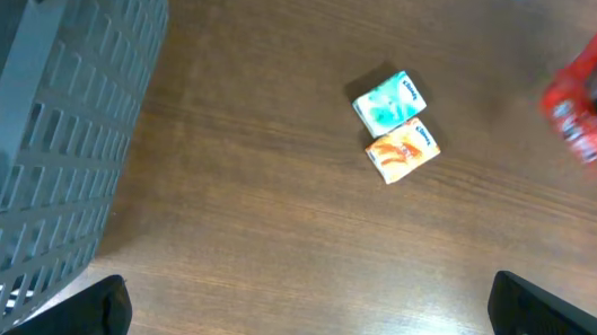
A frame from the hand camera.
Q: Estimate how far from the lens the grey slatted basket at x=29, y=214 is. Roughly is fine.
A: Its depth is about 9 inches.
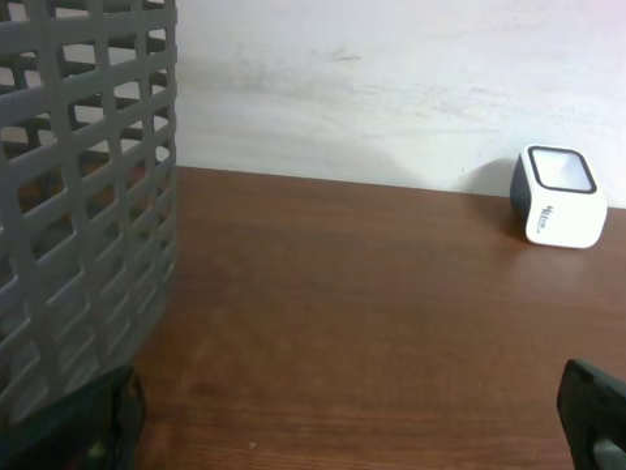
Q: Estimate how far from the lens the grey slatted basket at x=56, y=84 is. Roughly is fine.
A: Its depth is about 7 inches.
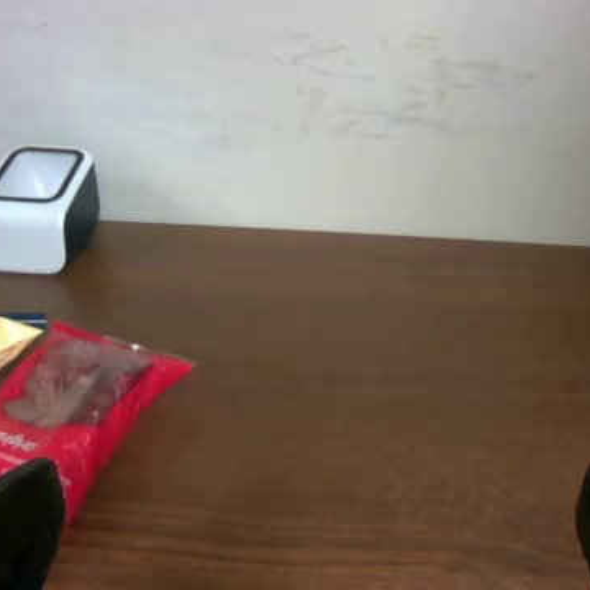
Q: Estimate how far from the lens the glossy red plastic packet is. Roughly is fine.
A: Its depth is about 12 inches.
